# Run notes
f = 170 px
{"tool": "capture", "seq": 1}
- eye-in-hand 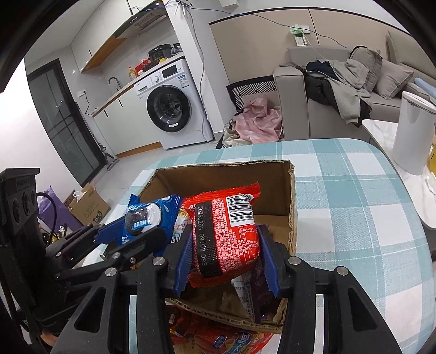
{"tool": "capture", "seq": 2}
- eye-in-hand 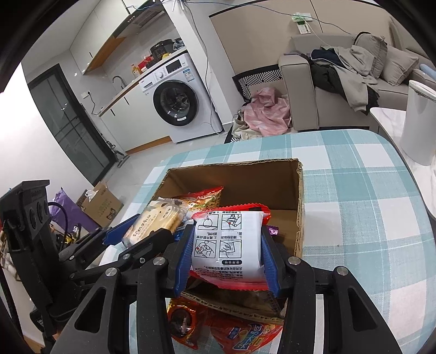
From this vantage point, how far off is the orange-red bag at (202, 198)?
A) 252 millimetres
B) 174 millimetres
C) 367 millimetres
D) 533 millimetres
A)
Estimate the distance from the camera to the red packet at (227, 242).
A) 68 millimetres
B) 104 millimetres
B)
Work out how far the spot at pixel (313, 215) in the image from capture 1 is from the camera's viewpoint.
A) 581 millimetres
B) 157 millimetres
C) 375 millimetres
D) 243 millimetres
D)
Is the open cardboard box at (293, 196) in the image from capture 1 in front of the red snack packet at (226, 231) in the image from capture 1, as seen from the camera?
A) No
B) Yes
A)
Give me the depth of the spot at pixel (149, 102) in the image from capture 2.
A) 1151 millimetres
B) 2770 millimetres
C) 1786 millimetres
C)
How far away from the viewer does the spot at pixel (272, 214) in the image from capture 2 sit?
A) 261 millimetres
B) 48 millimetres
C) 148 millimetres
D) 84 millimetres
A)
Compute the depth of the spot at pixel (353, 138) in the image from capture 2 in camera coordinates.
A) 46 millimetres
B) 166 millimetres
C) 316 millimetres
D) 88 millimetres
C)
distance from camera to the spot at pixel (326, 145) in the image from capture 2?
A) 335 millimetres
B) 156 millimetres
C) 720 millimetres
A)
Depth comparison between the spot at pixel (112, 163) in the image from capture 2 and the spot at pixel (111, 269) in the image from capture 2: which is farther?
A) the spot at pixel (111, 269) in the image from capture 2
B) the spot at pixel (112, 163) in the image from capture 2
B)
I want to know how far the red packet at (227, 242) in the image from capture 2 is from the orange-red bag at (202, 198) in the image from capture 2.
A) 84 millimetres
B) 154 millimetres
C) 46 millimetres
B)
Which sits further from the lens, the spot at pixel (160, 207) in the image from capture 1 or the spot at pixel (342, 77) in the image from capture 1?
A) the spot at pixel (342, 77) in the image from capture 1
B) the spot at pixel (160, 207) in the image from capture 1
A)
